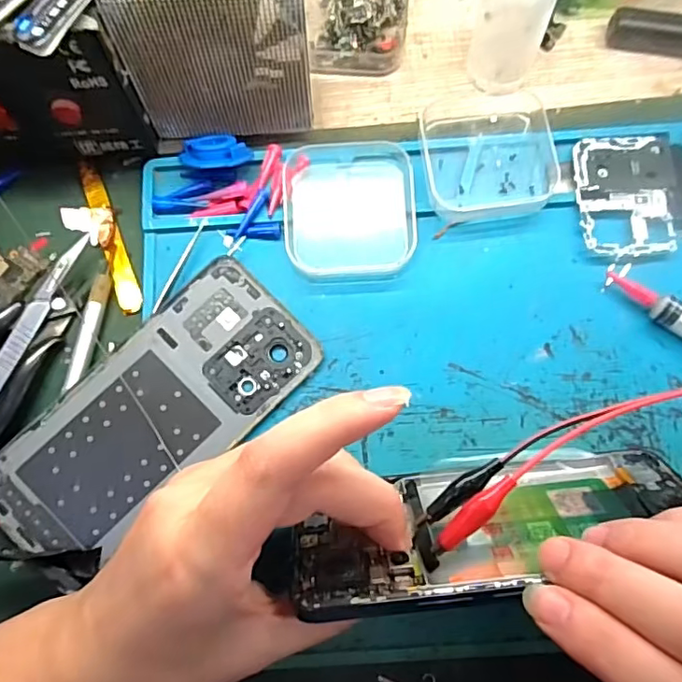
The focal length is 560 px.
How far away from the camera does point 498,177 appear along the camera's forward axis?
291mm

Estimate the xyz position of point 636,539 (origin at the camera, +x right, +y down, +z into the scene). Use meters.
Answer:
(0.094, 0.063, 0.174)

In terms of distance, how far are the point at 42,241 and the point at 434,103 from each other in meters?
0.218

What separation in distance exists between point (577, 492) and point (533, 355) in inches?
2.70

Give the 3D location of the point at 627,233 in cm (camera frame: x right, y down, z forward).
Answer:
(14.0, -5.2, 27.9)

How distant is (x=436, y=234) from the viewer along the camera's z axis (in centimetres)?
29.0

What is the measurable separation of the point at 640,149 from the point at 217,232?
219mm

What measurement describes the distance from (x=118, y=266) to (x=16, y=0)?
11.2 centimetres

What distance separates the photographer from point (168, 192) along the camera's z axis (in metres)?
0.298

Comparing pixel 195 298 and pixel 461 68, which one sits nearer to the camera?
pixel 195 298

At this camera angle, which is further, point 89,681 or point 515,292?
point 515,292

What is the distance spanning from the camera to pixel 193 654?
18.0 centimetres

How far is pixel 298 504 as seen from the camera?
179 millimetres

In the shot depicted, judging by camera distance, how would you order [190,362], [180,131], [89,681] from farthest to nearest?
[180,131]
[190,362]
[89,681]

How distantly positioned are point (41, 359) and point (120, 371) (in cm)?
4.4

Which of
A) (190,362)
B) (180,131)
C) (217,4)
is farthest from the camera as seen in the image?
(180,131)

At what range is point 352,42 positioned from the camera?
317 mm

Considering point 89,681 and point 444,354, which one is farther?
point 444,354

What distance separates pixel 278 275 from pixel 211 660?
17.2cm

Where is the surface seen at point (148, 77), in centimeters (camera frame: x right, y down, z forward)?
(-8.6, -11.7, 26.5)

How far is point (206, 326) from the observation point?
0.271 metres

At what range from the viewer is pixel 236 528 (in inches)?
6.38

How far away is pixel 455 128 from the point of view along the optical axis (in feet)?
0.989
